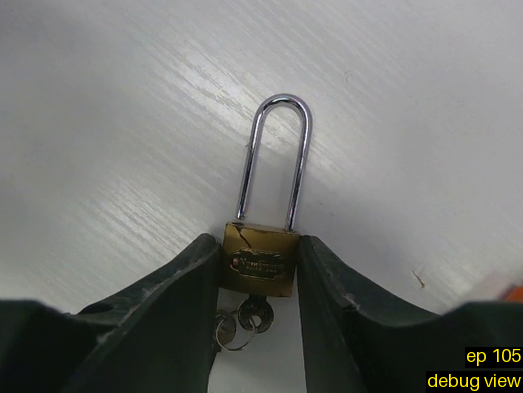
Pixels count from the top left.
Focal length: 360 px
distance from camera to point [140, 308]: 0.072 m
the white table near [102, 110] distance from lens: 0.149 m
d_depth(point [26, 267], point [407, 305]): 0.077 m
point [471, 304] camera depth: 0.034 m
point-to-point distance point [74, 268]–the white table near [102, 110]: 0.068 m
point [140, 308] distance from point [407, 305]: 0.056 m
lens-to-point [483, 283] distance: 0.150 m
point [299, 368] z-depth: 0.154 m
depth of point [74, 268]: 0.153 m
